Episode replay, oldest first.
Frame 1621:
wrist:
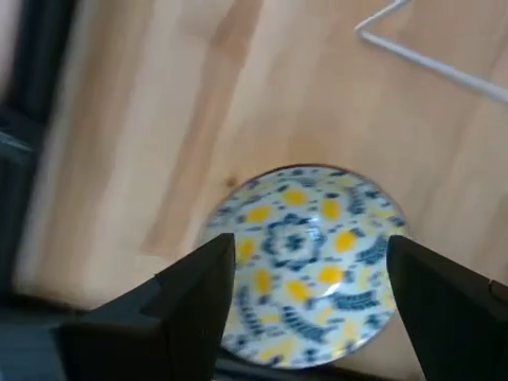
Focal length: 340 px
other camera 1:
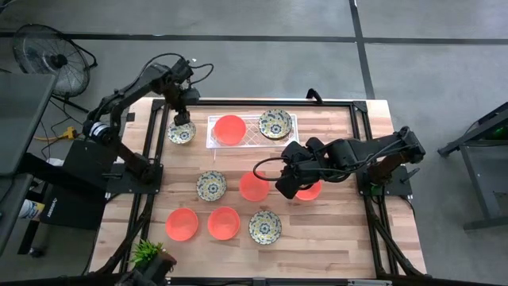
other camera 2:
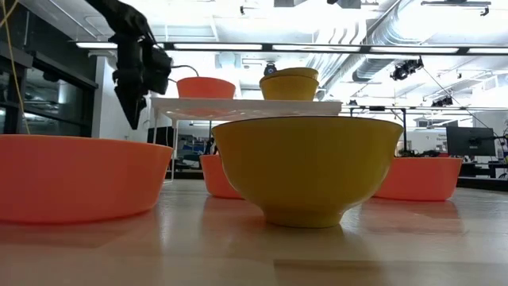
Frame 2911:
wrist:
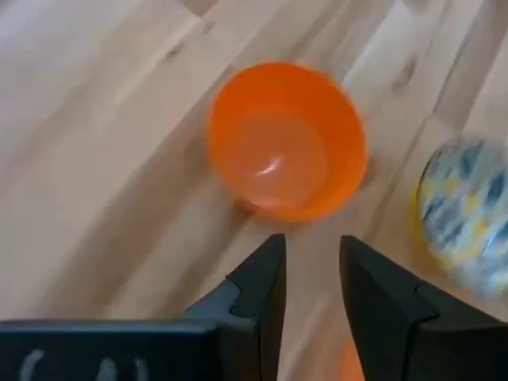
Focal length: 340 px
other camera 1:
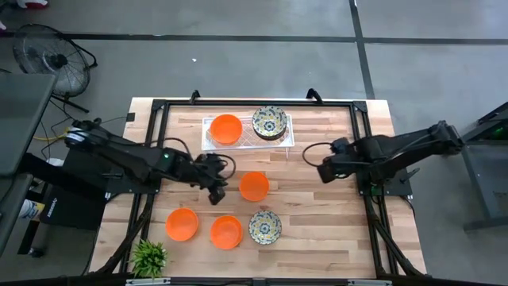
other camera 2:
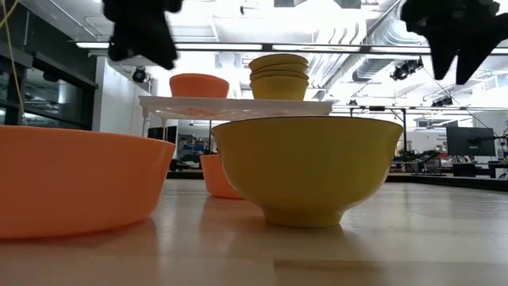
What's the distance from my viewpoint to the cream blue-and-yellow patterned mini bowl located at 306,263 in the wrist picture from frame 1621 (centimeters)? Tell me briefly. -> That's 22.9 cm.
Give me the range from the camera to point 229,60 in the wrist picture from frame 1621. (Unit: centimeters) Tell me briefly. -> Roughly 21.5 cm from the viewpoint.
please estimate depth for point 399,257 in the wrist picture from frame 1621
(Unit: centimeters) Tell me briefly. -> I'd say 9.4 cm.
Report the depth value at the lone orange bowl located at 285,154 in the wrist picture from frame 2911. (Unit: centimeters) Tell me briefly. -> I'd say 28.6 cm.
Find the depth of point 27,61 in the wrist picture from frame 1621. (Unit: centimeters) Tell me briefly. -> 20.0 cm, roughly.
